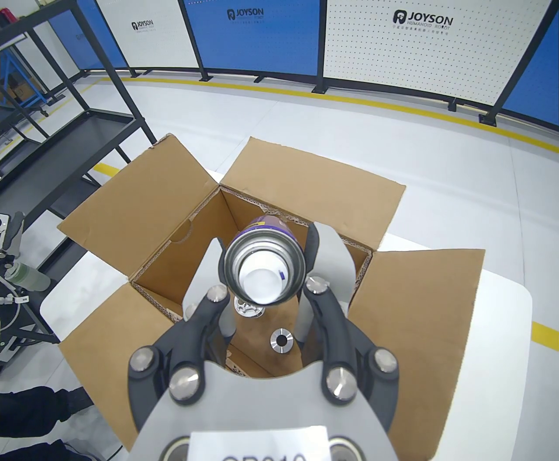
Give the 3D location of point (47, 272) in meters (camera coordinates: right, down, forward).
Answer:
(-0.873, 0.154, 0.789)

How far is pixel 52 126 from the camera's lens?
8.288 ft

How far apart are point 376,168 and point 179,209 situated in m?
1.48

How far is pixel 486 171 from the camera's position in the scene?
1350 millimetres

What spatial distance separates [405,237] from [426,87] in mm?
1540

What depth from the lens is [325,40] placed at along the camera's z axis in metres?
1.77

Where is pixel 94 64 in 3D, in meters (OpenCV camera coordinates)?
(-2.552, -2.441, 2.803)

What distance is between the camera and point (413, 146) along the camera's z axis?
1.54 m

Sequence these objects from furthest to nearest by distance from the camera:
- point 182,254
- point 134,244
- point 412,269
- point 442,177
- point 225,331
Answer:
1. point 442,177
2. point 182,254
3. point 134,244
4. point 412,269
5. point 225,331

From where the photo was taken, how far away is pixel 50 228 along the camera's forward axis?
1.50m

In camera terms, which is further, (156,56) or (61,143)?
(156,56)

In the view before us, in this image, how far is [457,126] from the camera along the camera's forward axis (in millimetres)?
1611

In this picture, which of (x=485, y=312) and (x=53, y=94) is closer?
(x=485, y=312)

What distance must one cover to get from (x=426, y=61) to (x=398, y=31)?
1.081 feet

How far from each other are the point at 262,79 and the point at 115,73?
86.46 inches

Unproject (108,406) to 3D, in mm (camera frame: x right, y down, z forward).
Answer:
(-179, 192, 224)

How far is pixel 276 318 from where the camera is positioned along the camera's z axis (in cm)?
41.4

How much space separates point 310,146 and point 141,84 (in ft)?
8.95

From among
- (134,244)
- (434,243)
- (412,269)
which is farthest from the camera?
(434,243)

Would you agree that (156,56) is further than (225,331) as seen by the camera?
Yes

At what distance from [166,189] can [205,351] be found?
0.34m

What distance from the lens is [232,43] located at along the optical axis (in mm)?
2103

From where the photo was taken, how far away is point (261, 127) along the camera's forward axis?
1.86 m
